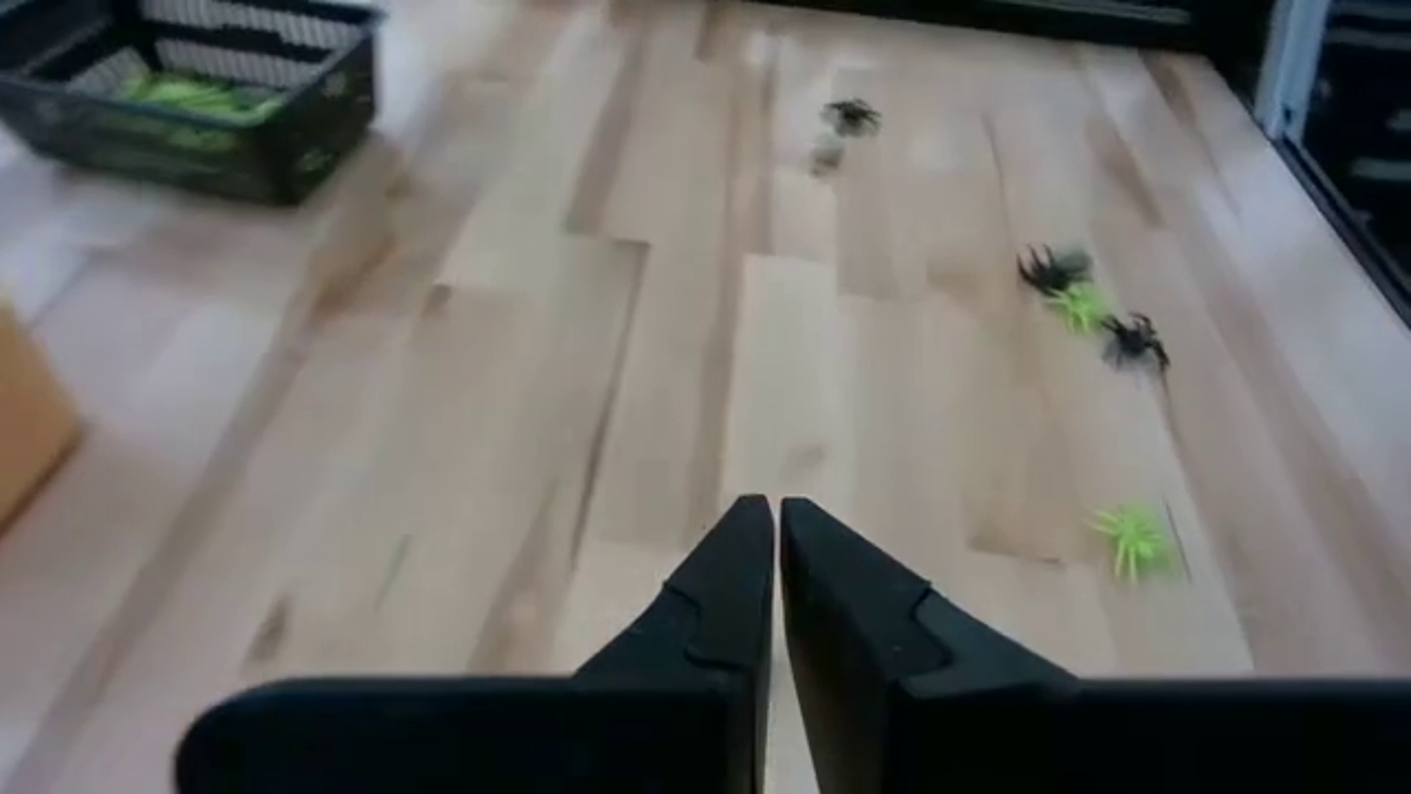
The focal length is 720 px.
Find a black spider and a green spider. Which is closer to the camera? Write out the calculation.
Black spider: at (1050, 274), depth ≈ 33.8 cm
Green spider: at (1129, 526), depth ≈ 25.5 cm
Depths: 25.5 < 33.8
Closer to the camera: green spider
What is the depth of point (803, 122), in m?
0.409
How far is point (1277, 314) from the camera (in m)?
0.335
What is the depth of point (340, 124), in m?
0.340
